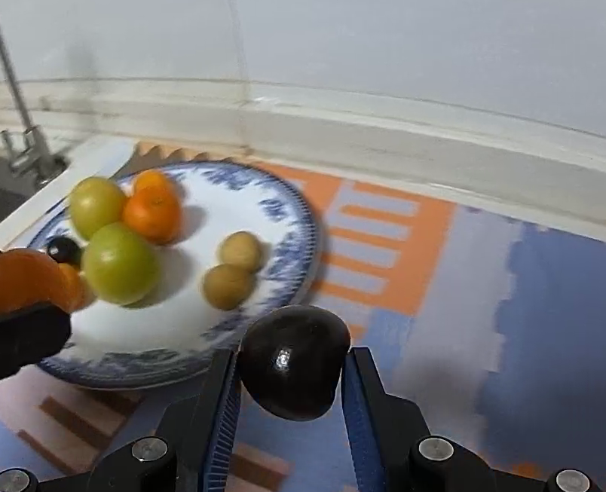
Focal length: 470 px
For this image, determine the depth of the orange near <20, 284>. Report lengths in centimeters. Around 14.0 centimeters.
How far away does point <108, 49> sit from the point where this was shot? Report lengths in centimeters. Around 42.0 centimeters.
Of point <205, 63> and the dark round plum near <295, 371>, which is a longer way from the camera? Point <205, 63> lies farther out.
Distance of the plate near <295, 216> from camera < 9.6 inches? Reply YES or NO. NO
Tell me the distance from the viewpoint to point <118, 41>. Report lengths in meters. I'd say 0.409 meters.
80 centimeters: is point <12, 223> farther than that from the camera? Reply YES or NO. NO
